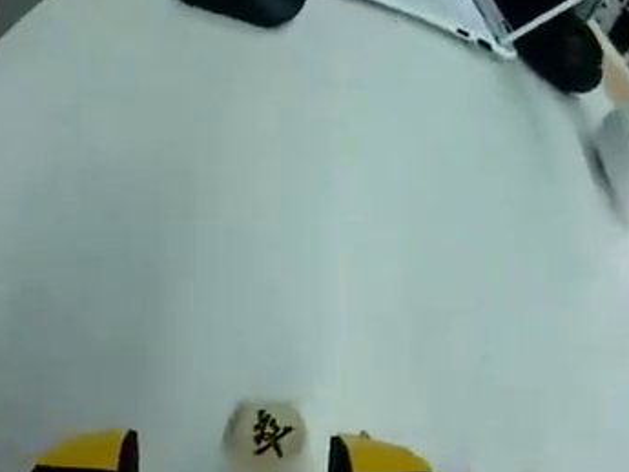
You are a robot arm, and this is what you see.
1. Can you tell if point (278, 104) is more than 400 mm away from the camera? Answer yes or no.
No.
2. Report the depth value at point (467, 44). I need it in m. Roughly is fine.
0.34 m.
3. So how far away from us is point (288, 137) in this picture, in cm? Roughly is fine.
20 cm.
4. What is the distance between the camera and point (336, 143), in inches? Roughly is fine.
8 in.
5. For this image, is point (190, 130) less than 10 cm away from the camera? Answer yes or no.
No.
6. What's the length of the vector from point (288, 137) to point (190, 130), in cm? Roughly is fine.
5 cm.
